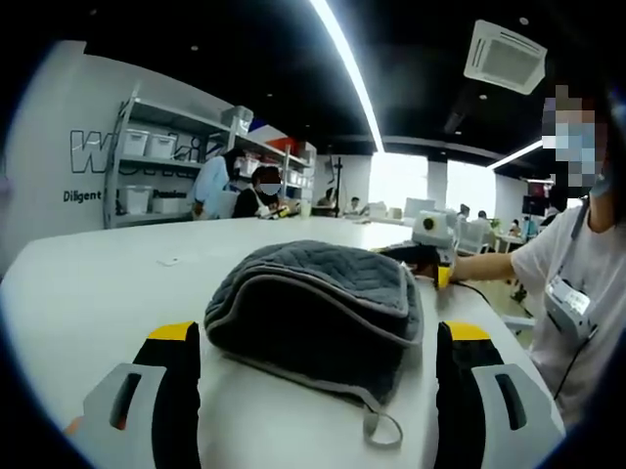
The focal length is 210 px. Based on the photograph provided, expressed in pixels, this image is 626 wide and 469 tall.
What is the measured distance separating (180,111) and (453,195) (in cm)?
655.4

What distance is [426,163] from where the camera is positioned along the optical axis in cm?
534.0

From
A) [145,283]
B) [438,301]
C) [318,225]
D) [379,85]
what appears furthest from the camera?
[379,85]

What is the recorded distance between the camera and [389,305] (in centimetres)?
13.9

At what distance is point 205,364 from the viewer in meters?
0.126

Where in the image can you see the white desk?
(99, 294)

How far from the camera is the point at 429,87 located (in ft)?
7.523

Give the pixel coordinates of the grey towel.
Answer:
[318, 308]

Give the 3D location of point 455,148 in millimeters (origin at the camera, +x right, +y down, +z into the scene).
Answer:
(3702, -2331, 4300)

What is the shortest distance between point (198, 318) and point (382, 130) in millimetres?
5472

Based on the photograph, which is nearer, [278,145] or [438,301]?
[438,301]

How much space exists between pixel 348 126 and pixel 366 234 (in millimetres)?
4494

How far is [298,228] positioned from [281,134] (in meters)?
4.627

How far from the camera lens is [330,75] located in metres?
2.457

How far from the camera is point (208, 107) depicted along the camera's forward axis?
2.561 m

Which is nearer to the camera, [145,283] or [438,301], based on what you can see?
[145,283]

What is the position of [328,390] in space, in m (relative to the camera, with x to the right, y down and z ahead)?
(0.008, 0.114, 0.121)

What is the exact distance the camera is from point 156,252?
0.384 meters

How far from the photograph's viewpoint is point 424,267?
0.376 metres
